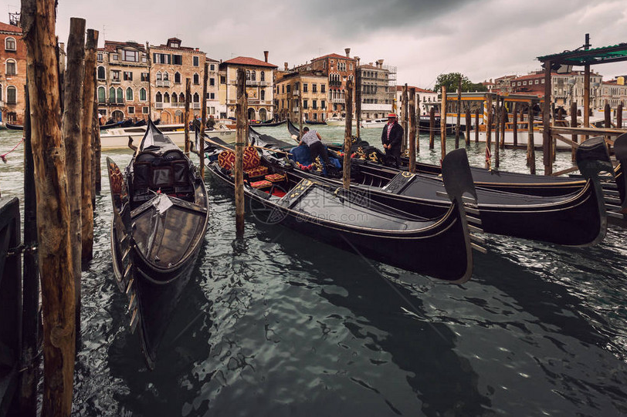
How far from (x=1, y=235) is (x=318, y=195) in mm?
3972

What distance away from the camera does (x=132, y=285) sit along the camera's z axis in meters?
2.55

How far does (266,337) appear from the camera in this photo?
331cm

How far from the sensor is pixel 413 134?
7.69m

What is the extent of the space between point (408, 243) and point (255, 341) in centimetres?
182

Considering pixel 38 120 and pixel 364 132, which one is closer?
pixel 38 120

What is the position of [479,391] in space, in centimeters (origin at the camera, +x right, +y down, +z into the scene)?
(119, 132, 266)

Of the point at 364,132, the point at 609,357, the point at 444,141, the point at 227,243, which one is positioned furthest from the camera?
the point at 364,132

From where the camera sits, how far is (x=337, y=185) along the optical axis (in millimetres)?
6363

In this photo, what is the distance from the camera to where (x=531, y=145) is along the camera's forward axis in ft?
32.7

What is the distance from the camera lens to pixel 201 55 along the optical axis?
3457cm

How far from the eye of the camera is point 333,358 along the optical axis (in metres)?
3.05

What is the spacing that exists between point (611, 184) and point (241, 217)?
4.80 metres

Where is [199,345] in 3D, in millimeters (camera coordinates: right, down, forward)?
(-983, 1185, 3182)

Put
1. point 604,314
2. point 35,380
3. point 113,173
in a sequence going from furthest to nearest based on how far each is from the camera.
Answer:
point 113,173, point 604,314, point 35,380

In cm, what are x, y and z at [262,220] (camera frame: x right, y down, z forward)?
(-90, 21, 657)

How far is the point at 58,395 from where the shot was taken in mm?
2011

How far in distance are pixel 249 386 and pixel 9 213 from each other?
6.22 ft

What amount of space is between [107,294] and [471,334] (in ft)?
12.1

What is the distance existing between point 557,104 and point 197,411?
67.4 m

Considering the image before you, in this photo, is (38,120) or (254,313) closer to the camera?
(38,120)

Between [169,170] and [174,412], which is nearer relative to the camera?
[174,412]

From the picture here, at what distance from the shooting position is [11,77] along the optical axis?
90.7ft
